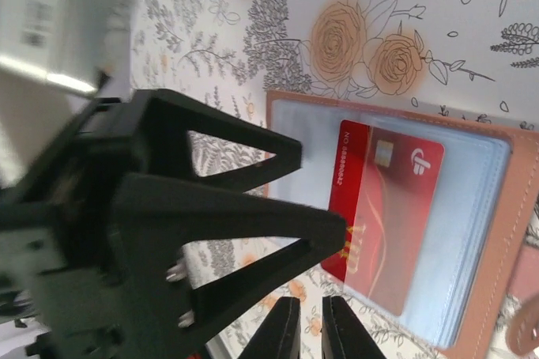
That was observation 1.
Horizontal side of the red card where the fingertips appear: left
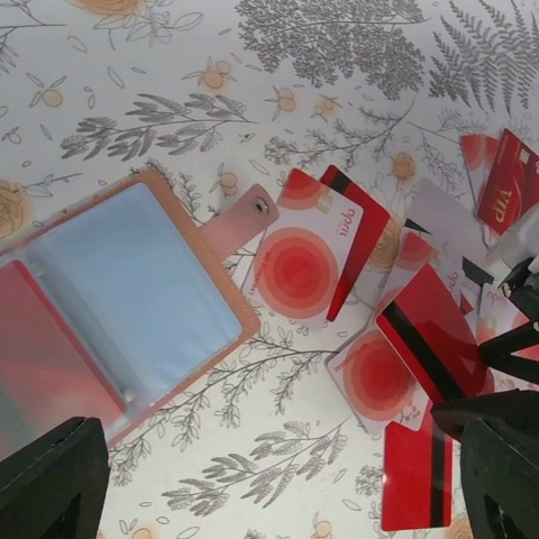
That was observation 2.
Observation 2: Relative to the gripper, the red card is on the right.
